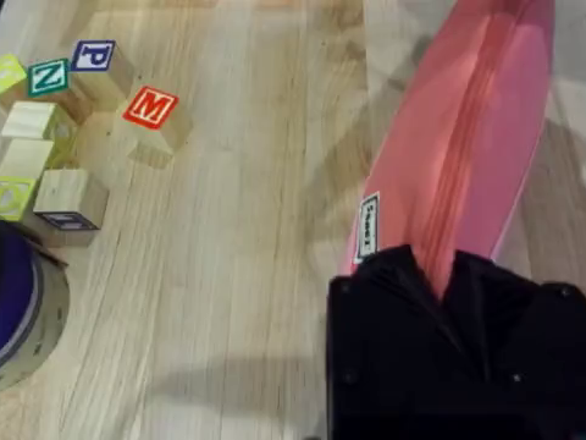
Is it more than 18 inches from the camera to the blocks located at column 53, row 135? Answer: no
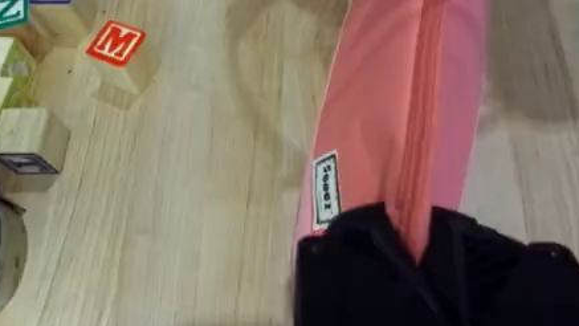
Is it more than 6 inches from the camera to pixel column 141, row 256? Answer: yes
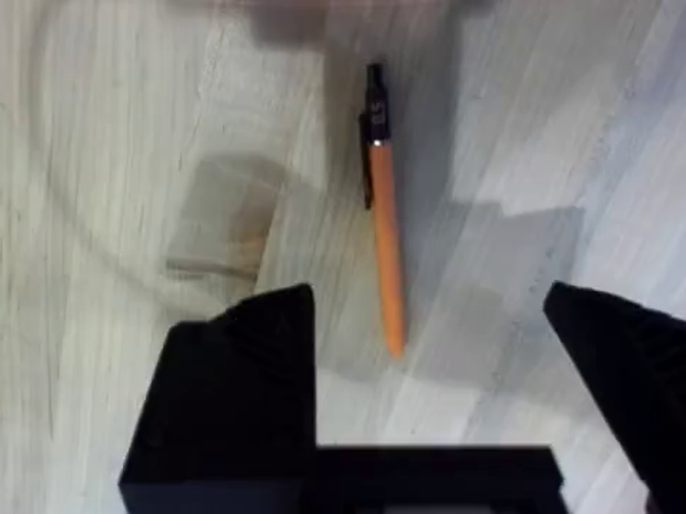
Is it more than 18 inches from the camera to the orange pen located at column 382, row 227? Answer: no
